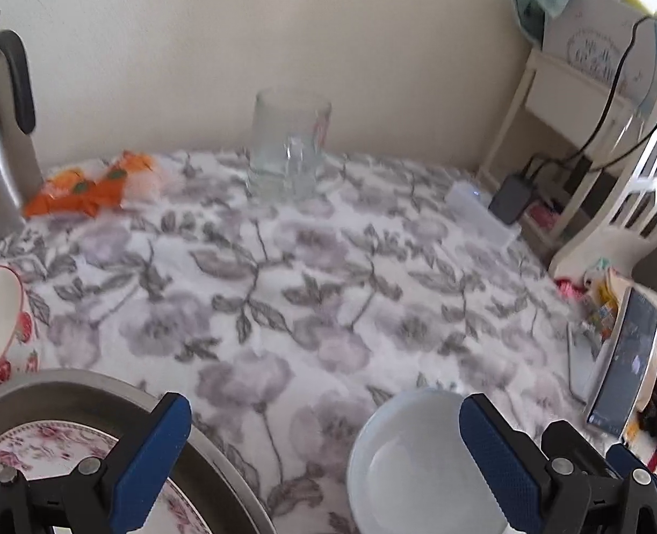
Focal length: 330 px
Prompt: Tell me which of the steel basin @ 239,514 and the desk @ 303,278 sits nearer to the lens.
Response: steel basin

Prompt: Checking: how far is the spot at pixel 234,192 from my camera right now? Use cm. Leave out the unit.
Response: 36.4

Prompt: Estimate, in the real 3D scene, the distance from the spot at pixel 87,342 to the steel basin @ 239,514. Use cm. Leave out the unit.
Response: 18.5

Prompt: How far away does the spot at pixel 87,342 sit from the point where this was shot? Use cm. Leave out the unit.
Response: 20.6

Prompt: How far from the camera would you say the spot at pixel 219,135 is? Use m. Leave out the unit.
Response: 0.447

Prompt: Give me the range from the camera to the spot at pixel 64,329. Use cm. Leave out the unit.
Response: 20.6

